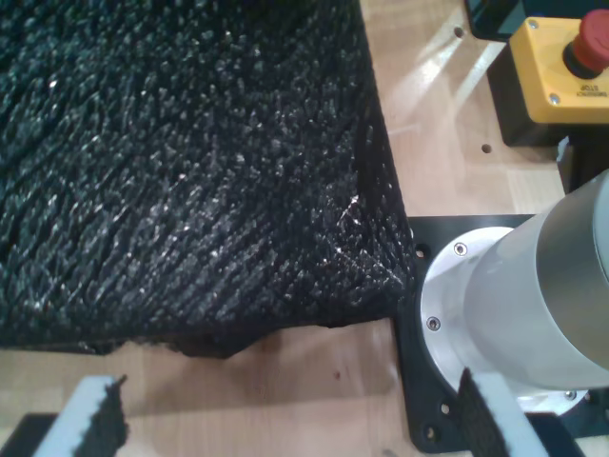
(1) please estimate depth for the surface at (544, 331)
Answer in a sentence.
Solution: It's roughly 0.26 m from the lens.
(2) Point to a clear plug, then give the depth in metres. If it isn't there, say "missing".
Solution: missing
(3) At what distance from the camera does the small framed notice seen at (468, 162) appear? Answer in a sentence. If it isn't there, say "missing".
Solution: missing
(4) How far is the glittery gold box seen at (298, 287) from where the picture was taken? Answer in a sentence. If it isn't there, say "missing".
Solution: missing
(5) Can you tell how far the yellow emergency-stop box seen at (571, 62) is from the camera? Tell me briefly. If it isn't there, say "missing".
Solution: Around 0.37 m.
(6) For the surface at (157, 395) and the surface at (503, 231), which is farther from the camera? Answer in a sentence.
Solution: The farther one is the surface at (503, 231).
(7) Between the black plate seen at (415, 400) and the surface at (253, 104), which is further from where the shot was taken? Answer in a sentence. If it isn't there, say "missing".
Solution: My answer is the black plate seen at (415, 400).
